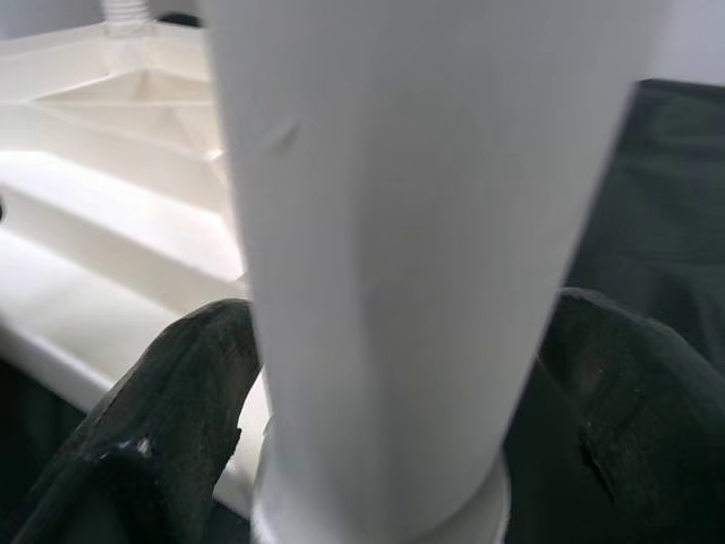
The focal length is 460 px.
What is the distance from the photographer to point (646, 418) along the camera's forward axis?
0.06 metres

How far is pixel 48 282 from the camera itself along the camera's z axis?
20.8cm

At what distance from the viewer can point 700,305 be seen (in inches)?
6.99

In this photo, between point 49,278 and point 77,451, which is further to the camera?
point 49,278

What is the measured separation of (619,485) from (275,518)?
57 millimetres

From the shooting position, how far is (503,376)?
0.07m

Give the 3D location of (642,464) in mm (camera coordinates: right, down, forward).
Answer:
(39, 27, 63)

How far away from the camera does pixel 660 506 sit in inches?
2.40

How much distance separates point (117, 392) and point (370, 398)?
0.118 feet

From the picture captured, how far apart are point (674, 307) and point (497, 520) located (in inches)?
5.30

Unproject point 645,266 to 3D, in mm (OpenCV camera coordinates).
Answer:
(121, 0, 197)

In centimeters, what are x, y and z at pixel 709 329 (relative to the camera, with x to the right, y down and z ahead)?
(12.6, 2.3, 16.7)

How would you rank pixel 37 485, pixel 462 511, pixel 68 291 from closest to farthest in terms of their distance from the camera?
pixel 37 485 → pixel 462 511 → pixel 68 291

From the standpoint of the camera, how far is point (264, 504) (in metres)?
0.09

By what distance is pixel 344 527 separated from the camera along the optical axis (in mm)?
73

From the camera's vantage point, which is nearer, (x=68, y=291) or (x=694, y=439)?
(x=694, y=439)

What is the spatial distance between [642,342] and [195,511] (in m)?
0.07

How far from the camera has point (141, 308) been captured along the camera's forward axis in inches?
7.74

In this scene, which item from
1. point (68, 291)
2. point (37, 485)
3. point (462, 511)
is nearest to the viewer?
point (37, 485)

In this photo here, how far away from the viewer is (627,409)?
66 mm

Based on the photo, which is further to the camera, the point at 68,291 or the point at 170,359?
the point at 68,291

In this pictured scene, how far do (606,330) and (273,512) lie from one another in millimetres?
66
